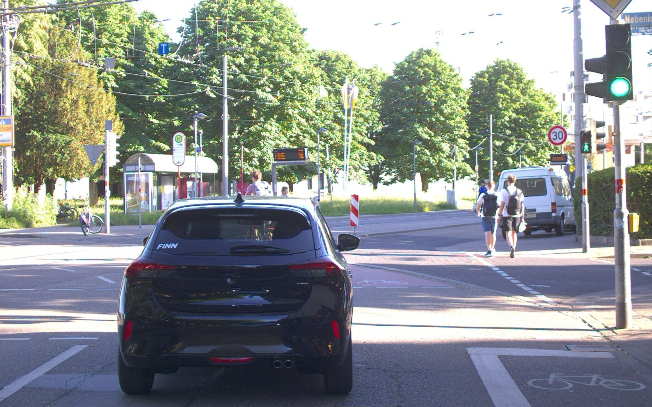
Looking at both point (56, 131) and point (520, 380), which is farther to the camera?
point (56, 131)

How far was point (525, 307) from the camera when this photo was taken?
1491 centimetres

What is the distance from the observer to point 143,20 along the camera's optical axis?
67900 millimetres

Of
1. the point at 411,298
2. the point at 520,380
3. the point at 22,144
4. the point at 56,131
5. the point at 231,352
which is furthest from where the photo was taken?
the point at 56,131

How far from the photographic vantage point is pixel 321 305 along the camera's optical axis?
792 centimetres

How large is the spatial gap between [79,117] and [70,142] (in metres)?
1.40

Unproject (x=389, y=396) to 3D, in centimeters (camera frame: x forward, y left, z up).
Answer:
(845, -48, -143)

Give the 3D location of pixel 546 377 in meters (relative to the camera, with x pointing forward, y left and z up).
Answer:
(9.48, -1.81, -1.44)

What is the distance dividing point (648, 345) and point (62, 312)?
6.80 m

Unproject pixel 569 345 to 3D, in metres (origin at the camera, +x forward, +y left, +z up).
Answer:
(11.72, -2.47, -1.47)

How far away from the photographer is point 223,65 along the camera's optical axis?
65.4 m

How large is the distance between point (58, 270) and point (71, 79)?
35456 mm

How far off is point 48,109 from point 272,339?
49.6 m

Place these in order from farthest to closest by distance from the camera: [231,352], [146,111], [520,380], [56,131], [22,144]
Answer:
[146,111], [56,131], [22,144], [520,380], [231,352]

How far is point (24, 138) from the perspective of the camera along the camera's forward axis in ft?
152

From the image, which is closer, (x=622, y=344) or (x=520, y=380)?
(x=520, y=380)

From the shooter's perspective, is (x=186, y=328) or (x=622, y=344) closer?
(x=186, y=328)

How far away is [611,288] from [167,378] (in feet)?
36.6

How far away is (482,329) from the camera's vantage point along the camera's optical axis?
12.7 m

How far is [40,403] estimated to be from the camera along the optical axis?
8.18 m

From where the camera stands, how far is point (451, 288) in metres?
17.8

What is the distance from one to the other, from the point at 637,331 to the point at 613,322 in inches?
40.4

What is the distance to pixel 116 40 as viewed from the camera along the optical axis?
212 feet
